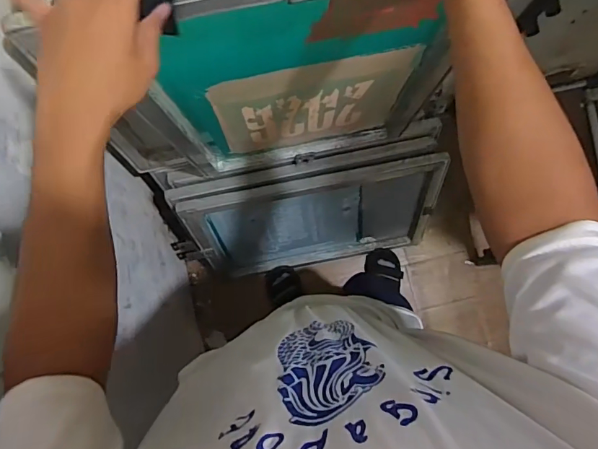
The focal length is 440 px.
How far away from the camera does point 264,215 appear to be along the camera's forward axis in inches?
47.59

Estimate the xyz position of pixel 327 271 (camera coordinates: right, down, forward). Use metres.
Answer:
(0.097, 0.155, 1.469)

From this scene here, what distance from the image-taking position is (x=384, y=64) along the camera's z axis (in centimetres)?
66.8

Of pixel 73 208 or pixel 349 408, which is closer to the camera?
pixel 349 408

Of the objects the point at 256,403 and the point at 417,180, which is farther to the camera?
the point at 417,180

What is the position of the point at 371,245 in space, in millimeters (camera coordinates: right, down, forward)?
(235, 68, 1423)

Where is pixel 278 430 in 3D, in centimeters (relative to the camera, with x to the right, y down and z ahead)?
(-1.4, 14.1, 30.3)

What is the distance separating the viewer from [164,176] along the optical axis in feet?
3.452

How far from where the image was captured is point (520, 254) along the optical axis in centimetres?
32.5

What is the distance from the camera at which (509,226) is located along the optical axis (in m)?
0.335

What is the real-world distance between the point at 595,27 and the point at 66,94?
1308 mm

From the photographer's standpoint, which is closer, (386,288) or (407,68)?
(407,68)

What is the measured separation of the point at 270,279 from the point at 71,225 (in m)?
1.149

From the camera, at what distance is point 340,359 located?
376mm

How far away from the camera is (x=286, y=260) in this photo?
1.433 m

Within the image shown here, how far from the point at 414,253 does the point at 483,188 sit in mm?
1131

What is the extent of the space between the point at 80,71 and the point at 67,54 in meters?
0.013

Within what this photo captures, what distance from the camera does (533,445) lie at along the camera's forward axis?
240mm

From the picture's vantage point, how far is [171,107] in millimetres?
639

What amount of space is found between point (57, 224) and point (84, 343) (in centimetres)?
10.4

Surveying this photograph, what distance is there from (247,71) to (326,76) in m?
0.126

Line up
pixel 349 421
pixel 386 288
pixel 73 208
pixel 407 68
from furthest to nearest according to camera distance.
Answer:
pixel 386 288, pixel 407 68, pixel 73 208, pixel 349 421

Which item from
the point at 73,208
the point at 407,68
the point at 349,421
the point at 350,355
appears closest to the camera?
the point at 349,421
